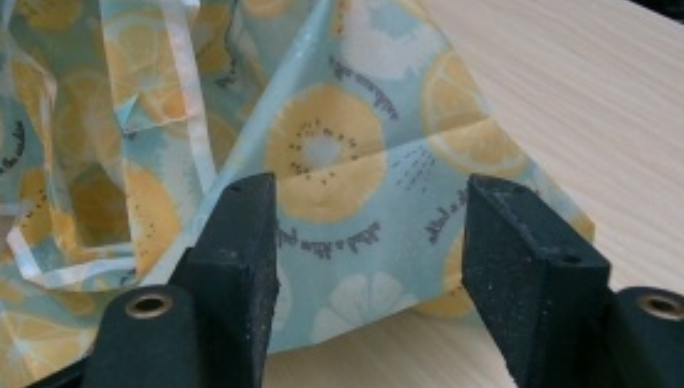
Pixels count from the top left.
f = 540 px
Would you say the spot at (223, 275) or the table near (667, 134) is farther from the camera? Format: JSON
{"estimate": "table near (667, 134)"}

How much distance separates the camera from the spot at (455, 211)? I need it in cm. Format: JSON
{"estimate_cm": 19.3}

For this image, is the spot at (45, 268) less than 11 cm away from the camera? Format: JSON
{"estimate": false}

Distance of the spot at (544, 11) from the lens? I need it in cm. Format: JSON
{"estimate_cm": 47.1}

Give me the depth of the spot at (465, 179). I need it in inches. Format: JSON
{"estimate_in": 7.6}

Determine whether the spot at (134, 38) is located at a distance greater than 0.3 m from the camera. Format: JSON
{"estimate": false}

